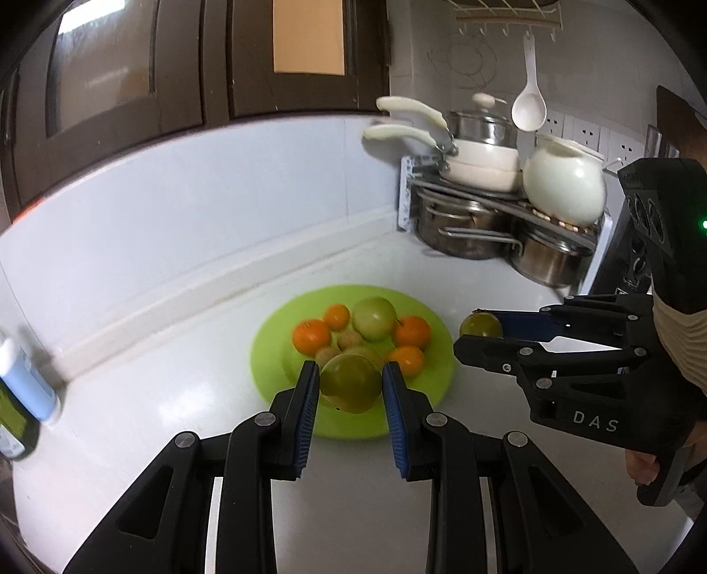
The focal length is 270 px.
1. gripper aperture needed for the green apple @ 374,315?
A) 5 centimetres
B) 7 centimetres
A
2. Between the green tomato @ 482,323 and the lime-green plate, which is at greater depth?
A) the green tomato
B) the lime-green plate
B
